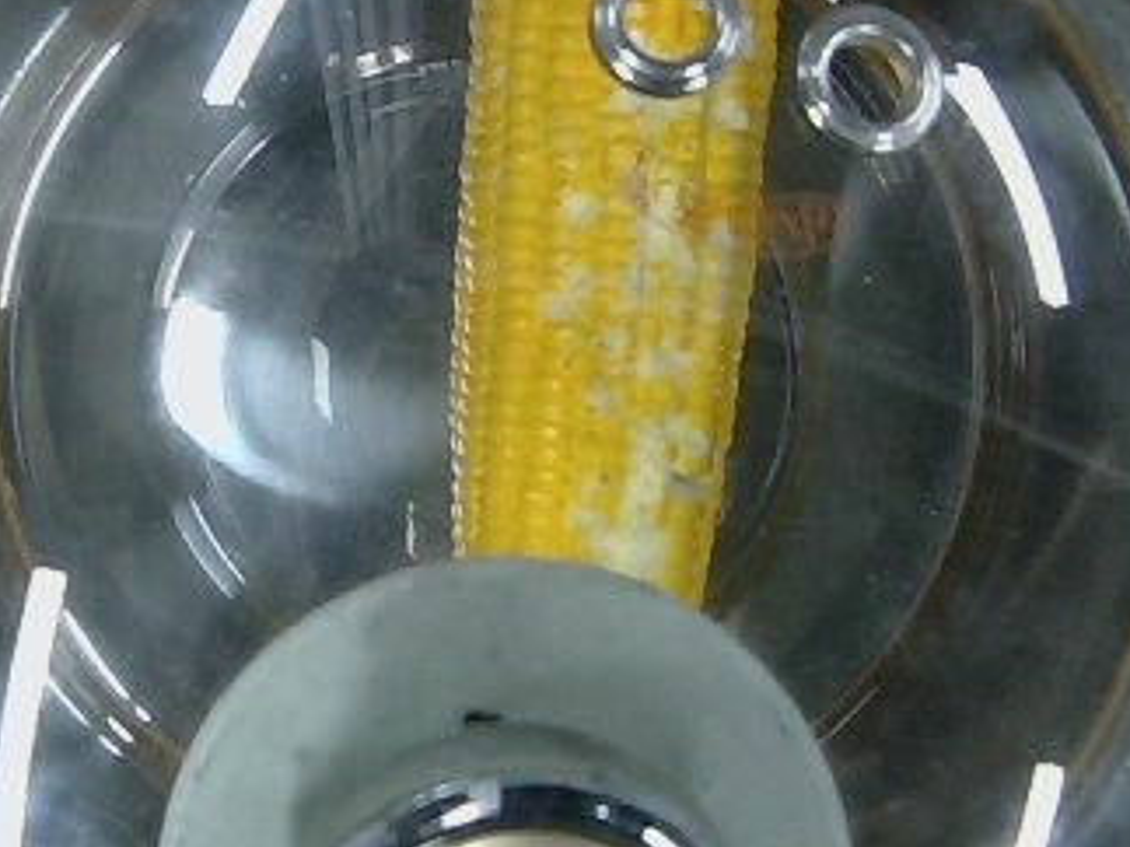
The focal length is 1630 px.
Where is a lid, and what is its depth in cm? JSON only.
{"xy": [40, 278], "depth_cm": 25.4}
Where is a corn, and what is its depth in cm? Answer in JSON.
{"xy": [613, 201], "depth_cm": 25.6}
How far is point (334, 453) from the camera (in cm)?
29.8
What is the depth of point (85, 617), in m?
0.294
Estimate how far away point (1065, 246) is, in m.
0.232
